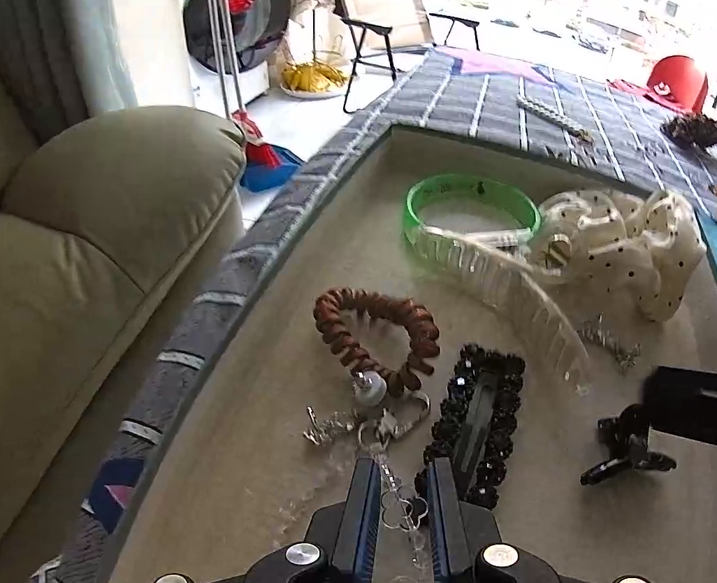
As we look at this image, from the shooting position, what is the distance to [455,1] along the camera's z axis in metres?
1.768

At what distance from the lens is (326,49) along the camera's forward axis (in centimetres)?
187.2

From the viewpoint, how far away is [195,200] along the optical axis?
0.448 meters

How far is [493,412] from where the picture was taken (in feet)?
0.486

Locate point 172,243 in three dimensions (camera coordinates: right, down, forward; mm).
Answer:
(-200, -57, 433)

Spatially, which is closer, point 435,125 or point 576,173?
point 576,173

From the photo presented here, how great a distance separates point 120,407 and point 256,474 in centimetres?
35.1

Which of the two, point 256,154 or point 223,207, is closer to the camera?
point 223,207

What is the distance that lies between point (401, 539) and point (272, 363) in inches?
3.36

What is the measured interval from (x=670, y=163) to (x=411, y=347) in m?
0.377

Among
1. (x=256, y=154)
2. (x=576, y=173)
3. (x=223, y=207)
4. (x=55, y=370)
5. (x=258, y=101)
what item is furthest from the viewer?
(x=258, y=101)

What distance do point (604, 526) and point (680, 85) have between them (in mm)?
1980

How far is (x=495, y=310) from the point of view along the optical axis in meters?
0.191

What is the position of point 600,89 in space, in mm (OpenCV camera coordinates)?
(328, -305, 498)

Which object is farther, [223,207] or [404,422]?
[223,207]

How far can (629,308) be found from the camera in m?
0.184

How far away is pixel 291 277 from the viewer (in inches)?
7.27

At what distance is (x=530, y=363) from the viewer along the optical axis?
17.1cm

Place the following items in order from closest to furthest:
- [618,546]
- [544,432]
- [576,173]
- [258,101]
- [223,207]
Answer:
1. [618,546]
2. [544,432]
3. [576,173]
4. [223,207]
5. [258,101]

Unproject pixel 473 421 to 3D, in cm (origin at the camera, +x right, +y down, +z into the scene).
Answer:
(4.1, 4.6, 14.7)

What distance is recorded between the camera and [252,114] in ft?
5.722

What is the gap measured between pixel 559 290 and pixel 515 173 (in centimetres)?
10.3

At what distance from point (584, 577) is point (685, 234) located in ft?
0.530
